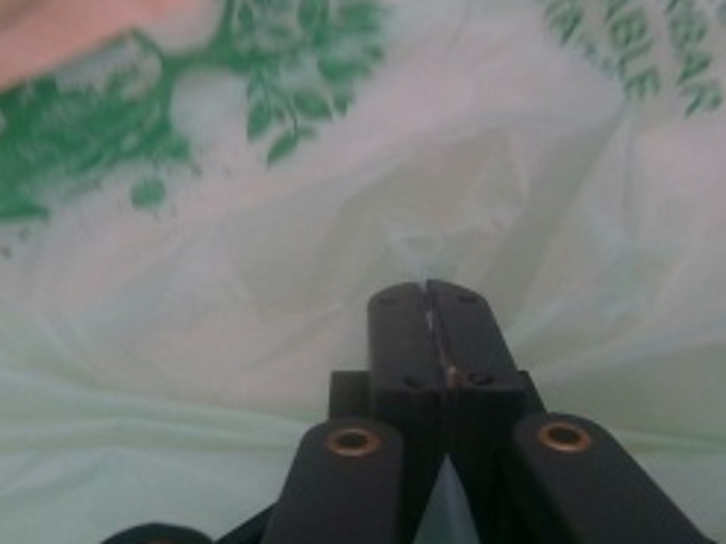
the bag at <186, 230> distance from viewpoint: 141 mm
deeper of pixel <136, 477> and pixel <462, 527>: pixel <136, 477>
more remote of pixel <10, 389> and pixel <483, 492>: pixel <10, 389>
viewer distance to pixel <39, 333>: 131 mm
